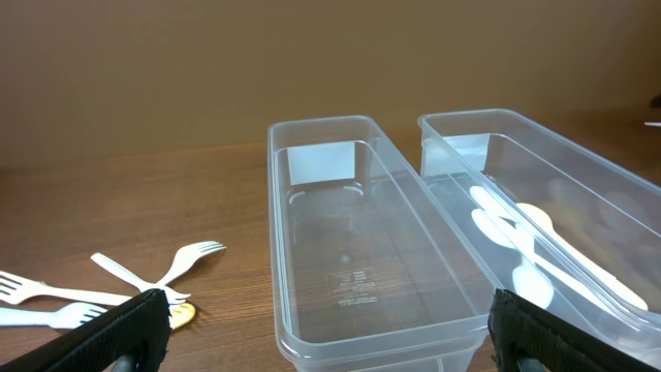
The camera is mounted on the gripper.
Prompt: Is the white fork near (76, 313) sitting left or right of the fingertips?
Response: left

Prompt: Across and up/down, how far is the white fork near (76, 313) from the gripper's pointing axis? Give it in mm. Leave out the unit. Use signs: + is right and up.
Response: -221, -154

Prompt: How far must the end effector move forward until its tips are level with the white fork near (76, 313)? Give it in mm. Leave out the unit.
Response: 140

